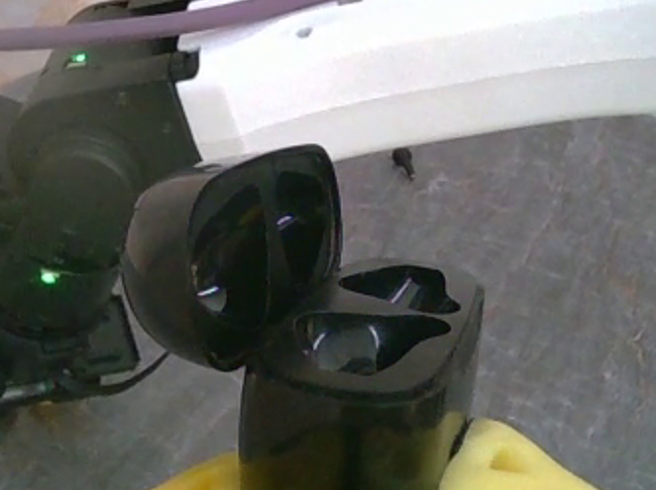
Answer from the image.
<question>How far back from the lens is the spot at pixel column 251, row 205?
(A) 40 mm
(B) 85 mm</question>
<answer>(B)</answer>
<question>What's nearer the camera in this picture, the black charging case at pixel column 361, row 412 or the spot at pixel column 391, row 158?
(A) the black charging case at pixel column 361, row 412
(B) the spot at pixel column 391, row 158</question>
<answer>(A)</answer>
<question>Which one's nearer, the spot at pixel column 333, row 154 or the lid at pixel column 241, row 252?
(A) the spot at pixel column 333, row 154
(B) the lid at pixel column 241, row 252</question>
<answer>(B)</answer>
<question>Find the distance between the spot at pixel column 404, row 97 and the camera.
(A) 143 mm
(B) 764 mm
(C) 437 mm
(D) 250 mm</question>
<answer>(D)</answer>
